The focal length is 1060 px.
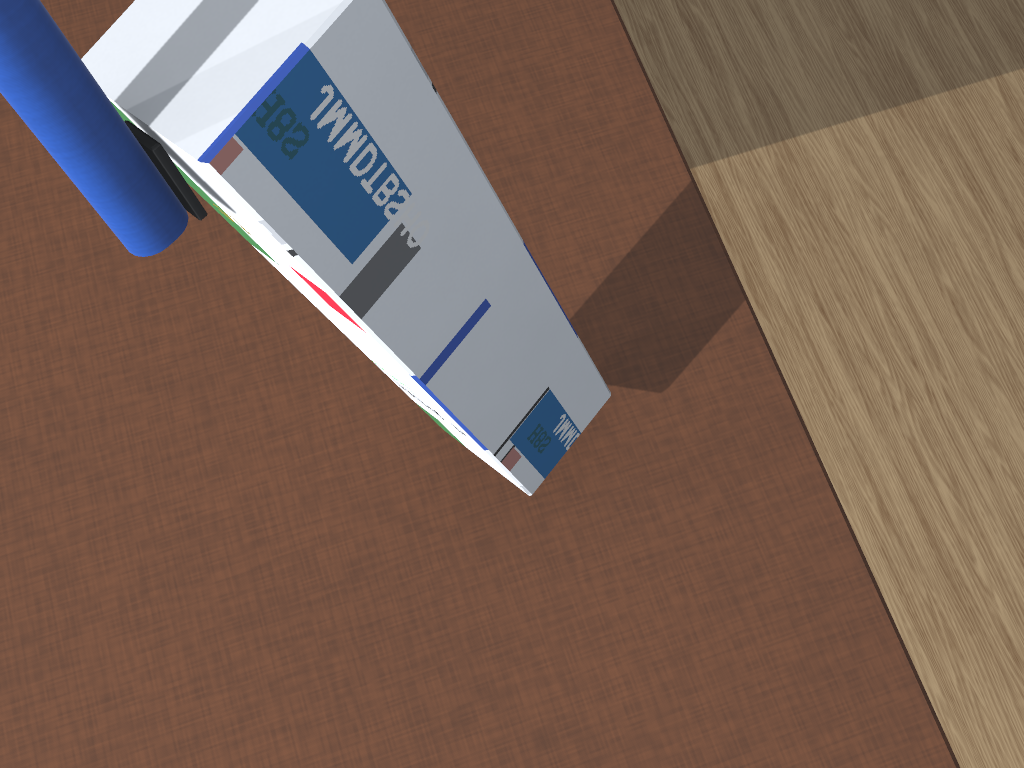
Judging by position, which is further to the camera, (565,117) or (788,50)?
(788,50)

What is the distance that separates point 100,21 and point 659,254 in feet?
0.788

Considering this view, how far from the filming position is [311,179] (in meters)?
0.187

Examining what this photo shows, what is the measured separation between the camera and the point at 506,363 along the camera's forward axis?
273 millimetres

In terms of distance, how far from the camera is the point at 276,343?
1.233 ft

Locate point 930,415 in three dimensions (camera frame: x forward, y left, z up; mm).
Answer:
(1334, -526, -40)

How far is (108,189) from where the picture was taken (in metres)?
0.175

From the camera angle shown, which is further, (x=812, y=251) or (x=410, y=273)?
(x=812, y=251)

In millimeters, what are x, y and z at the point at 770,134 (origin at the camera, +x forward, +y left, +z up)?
(1470, -358, 346)

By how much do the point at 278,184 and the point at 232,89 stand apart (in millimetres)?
18

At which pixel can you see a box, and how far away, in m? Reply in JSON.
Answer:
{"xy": [362, 206], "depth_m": 0.200}

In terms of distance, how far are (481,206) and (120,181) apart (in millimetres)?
79

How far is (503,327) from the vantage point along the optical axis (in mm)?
263

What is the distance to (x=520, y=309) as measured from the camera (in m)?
0.264

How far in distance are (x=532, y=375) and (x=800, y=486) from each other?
122 mm

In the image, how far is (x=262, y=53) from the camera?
0.173 m

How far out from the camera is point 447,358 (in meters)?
0.251

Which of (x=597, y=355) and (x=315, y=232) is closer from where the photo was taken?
(x=315, y=232)
